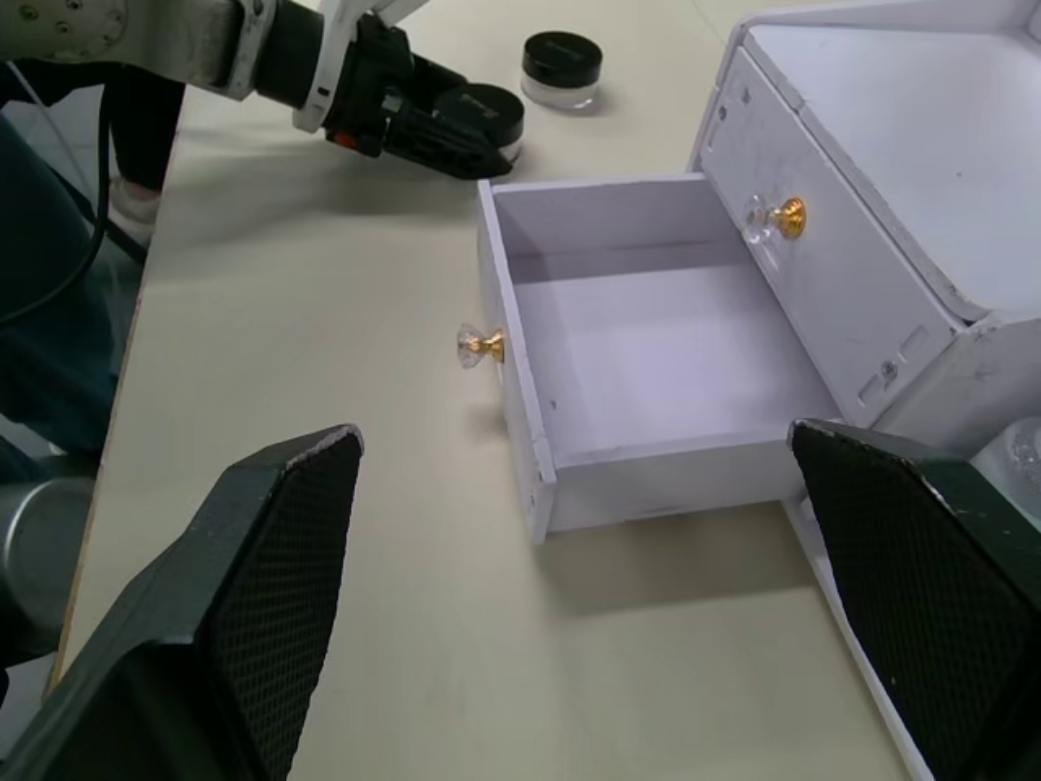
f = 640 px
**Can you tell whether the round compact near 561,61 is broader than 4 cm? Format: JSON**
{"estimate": true}

